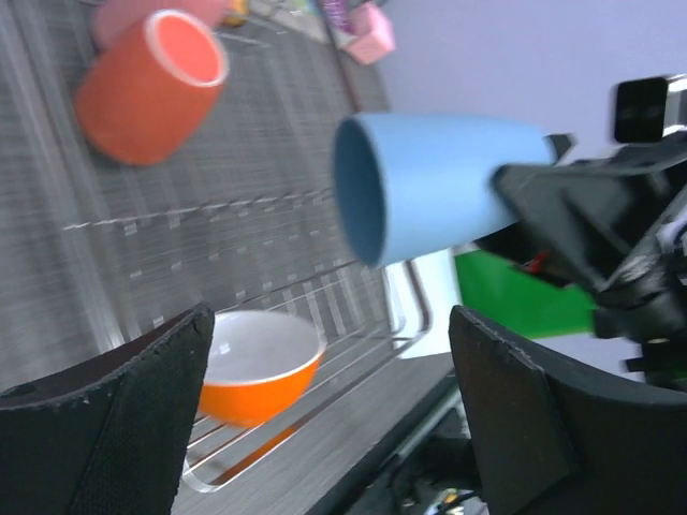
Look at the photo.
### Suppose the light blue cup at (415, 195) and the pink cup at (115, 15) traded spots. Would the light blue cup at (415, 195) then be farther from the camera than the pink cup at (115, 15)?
yes

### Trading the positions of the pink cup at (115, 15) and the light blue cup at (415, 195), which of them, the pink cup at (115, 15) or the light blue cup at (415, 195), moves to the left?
the light blue cup

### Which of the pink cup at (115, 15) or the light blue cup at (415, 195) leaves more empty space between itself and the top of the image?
the light blue cup

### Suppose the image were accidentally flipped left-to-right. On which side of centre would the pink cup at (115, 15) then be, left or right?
right

